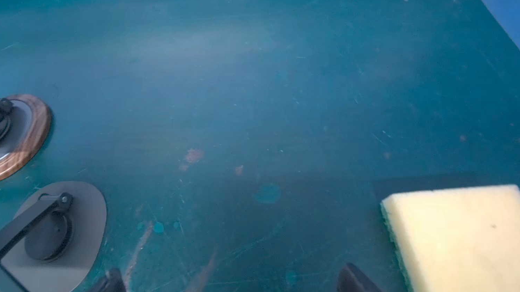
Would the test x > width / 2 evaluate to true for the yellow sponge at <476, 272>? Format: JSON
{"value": "yes"}

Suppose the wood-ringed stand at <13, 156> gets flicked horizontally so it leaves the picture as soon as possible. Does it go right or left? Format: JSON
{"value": "left"}

